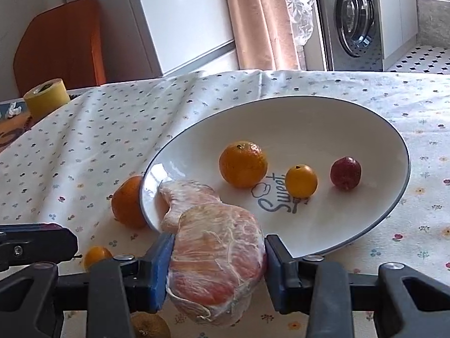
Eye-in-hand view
If you measured straight from the small orange fruit seen at x=242, y=162 to the plate seen at x=314, y=131 with a ruler, what would you get?
Options: 8.2 centimetres | 18.7 centimetres | 12.4 centimetres
Answer: 8.2 centimetres
Before I do anything, I need to know how wide the small orange fruit seen at x=242, y=162 is.
Options: 2.0 centimetres | 14.7 centimetres | 7.5 centimetres | 3.9 centimetres
Answer: 3.9 centimetres
How far back from the lens is the small orange fruit seen at x=242, y=162?
Options: 29.9 centimetres | 18.5 centimetres
Answer: 29.9 centimetres
What's the range from the camera to the plate?
Options: 33.4 centimetres | 62.5 centimetres
Answer: 33.4 centimetres
